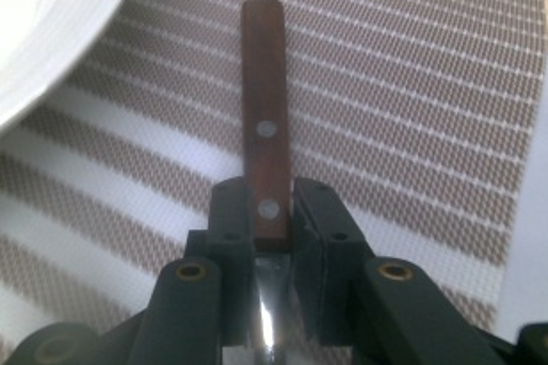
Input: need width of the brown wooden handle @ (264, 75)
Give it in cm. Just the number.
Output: 1.1
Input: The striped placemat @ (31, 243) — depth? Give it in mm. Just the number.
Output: 114
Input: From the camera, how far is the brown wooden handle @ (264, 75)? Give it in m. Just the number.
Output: 0.108
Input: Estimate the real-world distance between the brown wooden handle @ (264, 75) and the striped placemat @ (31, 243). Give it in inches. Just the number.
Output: 3.3
